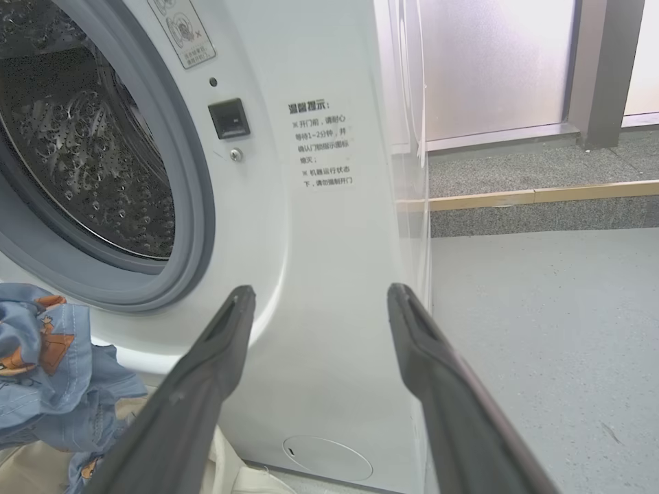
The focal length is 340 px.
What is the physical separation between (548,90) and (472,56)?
8.90 inches

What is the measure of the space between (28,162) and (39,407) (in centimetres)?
33.5

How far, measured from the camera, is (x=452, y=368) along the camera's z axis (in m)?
0.074

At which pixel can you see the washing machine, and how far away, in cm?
(322, 226), 20.8 cm

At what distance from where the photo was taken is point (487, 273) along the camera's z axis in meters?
0.713

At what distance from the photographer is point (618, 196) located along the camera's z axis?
0.717 m

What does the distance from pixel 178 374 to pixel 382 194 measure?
0.462 feet

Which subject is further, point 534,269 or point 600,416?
point 534,269

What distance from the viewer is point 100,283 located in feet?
1.171

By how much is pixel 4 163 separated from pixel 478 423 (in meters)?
0.506

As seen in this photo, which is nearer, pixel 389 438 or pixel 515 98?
pixel 389 438

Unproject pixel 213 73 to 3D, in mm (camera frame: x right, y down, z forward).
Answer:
(-67, -100, 191)

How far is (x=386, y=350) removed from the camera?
25.4 centimetres

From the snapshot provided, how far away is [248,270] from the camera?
0.273m

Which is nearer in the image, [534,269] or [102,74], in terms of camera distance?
[102,74]

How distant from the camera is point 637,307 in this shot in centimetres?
58.6

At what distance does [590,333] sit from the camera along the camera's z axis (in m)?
0.562

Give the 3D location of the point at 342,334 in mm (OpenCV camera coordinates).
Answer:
(9, 67, 257)
